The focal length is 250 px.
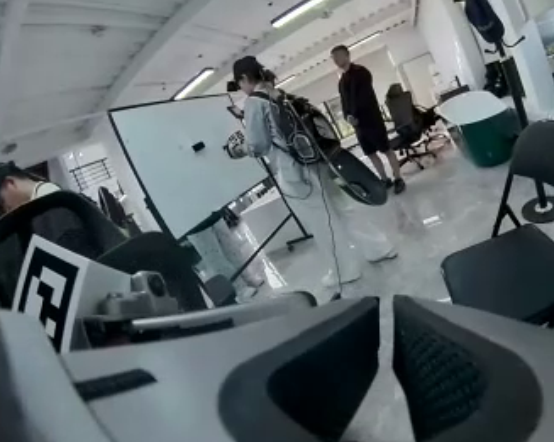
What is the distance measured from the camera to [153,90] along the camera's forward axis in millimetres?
4333

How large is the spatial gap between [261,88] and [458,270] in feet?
4.89

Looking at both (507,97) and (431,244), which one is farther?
(507,97)

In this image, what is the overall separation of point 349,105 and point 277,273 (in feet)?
6.07

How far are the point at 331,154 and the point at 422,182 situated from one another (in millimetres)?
1618

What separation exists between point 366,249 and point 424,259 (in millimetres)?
391

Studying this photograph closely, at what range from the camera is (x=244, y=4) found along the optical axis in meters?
2.84

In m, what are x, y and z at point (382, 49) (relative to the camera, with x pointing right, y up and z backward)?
(1.847, 3.399, -4.073)

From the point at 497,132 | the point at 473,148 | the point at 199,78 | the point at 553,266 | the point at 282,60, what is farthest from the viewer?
the point at 282,60

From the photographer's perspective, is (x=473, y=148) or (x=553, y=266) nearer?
(x=553, y=266)

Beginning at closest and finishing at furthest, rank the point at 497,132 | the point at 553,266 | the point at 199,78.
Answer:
the point at 553,266 → the point at 497,132 → the point at 199,78

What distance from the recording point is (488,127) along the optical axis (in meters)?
1.66

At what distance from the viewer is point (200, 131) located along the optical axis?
2135 mm

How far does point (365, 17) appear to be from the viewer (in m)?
3.90

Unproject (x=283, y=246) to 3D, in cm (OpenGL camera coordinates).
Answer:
(7.5, -30.1, -317.5)

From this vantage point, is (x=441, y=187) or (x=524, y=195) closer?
(x=524, y=195)

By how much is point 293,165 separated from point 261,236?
1.75 meters

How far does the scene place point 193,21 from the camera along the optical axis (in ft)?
9.38

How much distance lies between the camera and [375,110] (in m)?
2.32

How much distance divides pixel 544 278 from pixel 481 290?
19.1 centimetres

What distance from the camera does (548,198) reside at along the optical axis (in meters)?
1.01

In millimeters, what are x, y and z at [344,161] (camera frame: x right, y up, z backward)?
(405, 366, -1531)

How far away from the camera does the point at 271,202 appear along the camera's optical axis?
2.89 m
